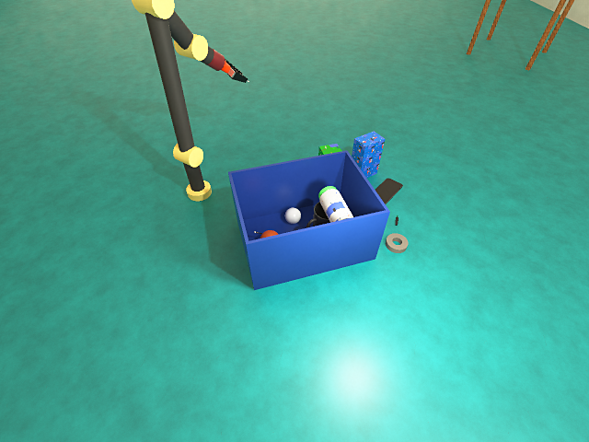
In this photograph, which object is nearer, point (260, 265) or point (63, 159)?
point (260, 265)

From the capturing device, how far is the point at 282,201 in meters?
1.148

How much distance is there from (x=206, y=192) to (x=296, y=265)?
500 mm

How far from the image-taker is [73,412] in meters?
0.748

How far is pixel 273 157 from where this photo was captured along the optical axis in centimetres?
141.6

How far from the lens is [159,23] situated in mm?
824

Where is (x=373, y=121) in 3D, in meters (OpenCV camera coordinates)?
(0.397, -0.504, 1.624)

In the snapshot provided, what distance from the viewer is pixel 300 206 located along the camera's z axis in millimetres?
1195

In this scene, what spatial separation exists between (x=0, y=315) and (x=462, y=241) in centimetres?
142.9

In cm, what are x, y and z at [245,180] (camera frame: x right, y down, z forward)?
(-15.8, -13.1, 103.1)

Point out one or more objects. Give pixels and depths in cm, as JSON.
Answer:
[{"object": "jar", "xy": [334, 204], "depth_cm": 95.3}, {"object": "phone", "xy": [388, 190], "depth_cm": 125.8}, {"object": "box", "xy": [368, 153], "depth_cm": 121.9}]

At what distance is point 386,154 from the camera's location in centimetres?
143.3

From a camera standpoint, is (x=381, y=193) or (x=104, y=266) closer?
(x=104, y=266)

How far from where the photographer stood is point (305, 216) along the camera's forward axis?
1169 millimetres

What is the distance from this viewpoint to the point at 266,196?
3.638 ft

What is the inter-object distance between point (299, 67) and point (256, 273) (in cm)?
162.9

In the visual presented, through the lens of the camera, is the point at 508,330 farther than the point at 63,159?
No

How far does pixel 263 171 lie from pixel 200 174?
0.940ft
